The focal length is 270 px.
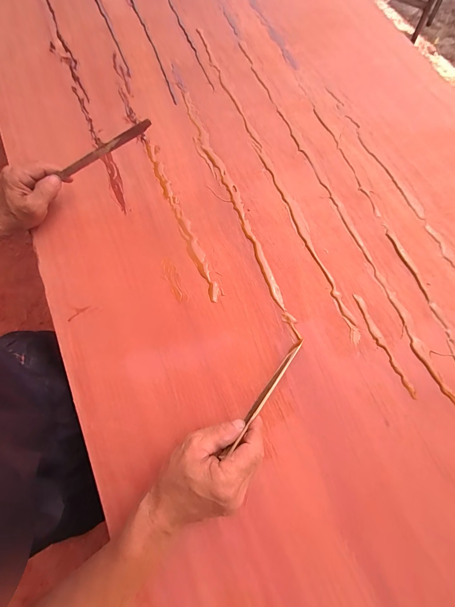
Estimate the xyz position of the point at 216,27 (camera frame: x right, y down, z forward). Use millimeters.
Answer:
(-22, -554, 551)

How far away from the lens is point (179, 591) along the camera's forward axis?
31.0cm

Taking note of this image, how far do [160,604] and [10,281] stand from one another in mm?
1561

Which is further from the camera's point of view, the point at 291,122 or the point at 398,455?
the point at 291,122

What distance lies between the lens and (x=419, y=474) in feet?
1.086

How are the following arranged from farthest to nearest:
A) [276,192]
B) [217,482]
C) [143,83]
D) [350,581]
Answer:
1. [143,83]
2. [276,192]
3. [350,581]
4. [217,482]

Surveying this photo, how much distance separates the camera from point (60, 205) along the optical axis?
449 millimetres

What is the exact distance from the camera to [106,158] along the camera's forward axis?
0.465m

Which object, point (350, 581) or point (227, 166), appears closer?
point (350, 581)

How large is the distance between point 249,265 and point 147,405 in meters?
0.244

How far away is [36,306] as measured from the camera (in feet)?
4.422

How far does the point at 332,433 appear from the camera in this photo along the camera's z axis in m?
0.349

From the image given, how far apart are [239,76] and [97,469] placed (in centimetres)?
68.2

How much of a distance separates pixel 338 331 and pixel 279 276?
114 mm

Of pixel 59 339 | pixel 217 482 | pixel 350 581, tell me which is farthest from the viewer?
pixel 59 339

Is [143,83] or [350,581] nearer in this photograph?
[350,581]

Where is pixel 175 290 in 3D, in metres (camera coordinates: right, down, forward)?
(-0.078, -0.019, 0.407)

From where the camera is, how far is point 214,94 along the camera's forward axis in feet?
1.658

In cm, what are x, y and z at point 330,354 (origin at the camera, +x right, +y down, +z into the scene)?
(14.0, 6.9, 37.5)

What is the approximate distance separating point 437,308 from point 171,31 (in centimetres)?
70.0

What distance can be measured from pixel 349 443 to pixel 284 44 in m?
0.702

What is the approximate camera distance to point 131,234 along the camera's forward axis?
1.416 feet

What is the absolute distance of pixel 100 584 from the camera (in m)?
0.252
